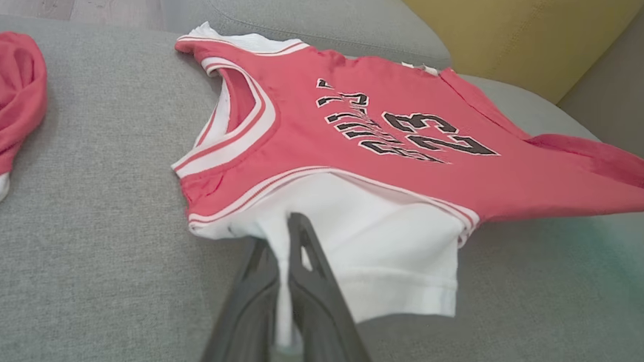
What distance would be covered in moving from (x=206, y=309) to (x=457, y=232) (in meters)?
0.133

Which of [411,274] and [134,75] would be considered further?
[134,75]

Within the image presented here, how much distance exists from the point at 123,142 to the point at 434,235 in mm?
210

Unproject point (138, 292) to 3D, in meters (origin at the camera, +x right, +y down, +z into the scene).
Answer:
(-0.097, 0.059, 0.179)

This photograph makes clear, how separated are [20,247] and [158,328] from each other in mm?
85

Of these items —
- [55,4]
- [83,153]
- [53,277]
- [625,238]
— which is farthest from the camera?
[55,4]

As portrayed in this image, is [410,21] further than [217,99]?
Yes

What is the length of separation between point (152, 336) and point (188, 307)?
0.023m

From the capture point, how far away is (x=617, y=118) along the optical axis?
35.40 inches

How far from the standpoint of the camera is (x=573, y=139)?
0.406 meters

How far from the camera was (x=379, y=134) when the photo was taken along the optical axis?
0.310 metres

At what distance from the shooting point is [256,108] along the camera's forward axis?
26.6cm

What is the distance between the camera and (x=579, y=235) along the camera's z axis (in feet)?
1.240

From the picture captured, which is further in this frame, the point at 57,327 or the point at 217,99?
the point at 217,99

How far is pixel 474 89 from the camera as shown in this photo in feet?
1.647

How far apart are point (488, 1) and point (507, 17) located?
0.207 feet

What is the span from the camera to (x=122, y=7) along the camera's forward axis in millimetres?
1159

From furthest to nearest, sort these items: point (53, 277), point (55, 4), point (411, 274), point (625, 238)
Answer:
point (55, 4)
point (625, 238)
point (53, 277)
point (411, 274)

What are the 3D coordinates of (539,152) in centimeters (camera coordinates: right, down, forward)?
(22.3, -2.9, 39.6)

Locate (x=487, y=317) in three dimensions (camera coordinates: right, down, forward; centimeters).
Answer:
(11.6, 9.7, 26.3)

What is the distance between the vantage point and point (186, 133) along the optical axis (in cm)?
26.9

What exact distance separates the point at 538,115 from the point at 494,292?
0.439m

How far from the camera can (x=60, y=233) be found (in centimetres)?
18.2
